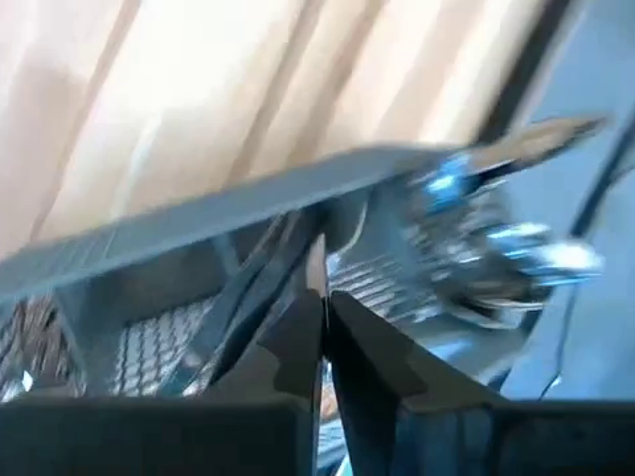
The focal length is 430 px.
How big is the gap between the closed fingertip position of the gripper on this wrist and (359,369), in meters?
0.034

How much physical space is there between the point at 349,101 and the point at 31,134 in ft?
0.799

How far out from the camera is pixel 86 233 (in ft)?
0.993

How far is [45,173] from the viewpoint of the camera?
29.3 cm

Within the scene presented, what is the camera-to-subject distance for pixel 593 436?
3.6cm

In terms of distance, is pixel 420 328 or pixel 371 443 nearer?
pixel 371 443

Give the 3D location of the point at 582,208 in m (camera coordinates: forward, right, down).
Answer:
(1.503, 0.889, -0.101)

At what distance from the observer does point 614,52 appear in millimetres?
1368

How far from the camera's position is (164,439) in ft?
0.110

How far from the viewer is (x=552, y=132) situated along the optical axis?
0.226 meters

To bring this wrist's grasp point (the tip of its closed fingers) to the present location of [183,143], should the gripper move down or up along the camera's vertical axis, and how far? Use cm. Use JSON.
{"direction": "up", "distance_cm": 9.0}

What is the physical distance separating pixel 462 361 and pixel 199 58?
0.880ft

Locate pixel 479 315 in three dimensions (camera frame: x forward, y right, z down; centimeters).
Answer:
(24.6, 9.0, 4.3)

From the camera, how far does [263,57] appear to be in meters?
0.328

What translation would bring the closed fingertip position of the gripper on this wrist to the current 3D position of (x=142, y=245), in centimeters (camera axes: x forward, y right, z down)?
(10.1, -9.1, -1.4)

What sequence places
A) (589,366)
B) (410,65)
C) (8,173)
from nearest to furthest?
(8,173)
(410,65)
(589,366)

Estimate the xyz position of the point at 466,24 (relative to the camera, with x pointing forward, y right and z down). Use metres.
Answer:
(0.383, 0.130, -0.187)

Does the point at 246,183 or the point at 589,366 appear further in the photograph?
the point at 589,366

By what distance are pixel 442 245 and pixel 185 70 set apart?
22.0 centimetres

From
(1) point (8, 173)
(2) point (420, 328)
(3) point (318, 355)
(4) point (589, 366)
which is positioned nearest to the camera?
(3) point (318, 355)

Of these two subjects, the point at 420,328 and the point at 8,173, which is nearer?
the point at 420,328

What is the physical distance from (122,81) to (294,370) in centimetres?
29.9

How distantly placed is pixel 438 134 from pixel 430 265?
0.182m

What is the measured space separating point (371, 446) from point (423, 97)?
1.188 ft

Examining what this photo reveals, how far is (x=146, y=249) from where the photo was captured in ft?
0.664

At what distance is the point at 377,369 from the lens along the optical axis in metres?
0.068

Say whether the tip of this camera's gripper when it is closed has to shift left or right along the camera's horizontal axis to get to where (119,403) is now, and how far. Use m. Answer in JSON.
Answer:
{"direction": "left", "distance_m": 0.019}
